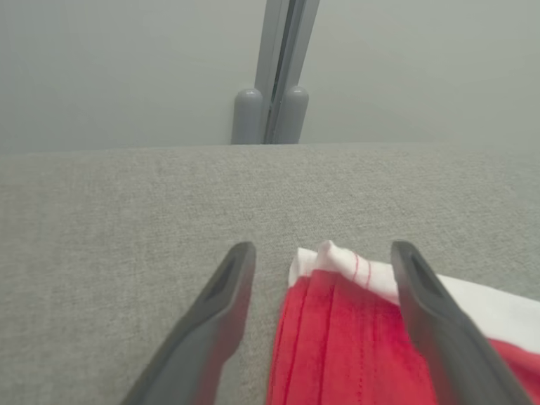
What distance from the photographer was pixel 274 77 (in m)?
0.498

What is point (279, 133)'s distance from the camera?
1.805ft

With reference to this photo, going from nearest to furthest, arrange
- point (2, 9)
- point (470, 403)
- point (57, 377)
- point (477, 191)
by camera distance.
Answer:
point (470, 403) → point (57, 377) → point (477, 191) → point (2, 9)

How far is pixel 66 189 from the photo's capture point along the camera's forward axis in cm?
16.2

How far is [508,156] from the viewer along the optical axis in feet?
0.919

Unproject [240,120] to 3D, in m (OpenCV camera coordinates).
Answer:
(-0.039, -0.115, 0.508)

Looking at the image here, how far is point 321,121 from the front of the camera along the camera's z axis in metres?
0.582

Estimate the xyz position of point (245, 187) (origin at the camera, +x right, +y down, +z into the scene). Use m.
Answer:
(-0.012, -0.007, 0.181)

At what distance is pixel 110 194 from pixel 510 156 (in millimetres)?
311

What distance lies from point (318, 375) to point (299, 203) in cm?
9.1

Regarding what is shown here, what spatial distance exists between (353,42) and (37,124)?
1.359ft

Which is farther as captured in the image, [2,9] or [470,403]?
[2,9]

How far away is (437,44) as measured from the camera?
529 millimetres

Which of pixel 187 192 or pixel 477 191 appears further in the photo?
pixel 477 191

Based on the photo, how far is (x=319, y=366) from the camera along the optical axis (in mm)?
108

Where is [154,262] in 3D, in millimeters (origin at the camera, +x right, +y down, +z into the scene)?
(-44, 23, 140)

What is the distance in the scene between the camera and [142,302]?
127mm

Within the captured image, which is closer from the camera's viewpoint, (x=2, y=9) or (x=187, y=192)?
(x=187, y=192)

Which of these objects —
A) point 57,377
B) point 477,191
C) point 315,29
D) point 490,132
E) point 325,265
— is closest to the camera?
point 57,377

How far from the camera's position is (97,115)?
0.459 meters

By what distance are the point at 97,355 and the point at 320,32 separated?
0.473 m

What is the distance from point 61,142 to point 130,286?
1.330 ft

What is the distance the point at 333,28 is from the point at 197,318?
486mm
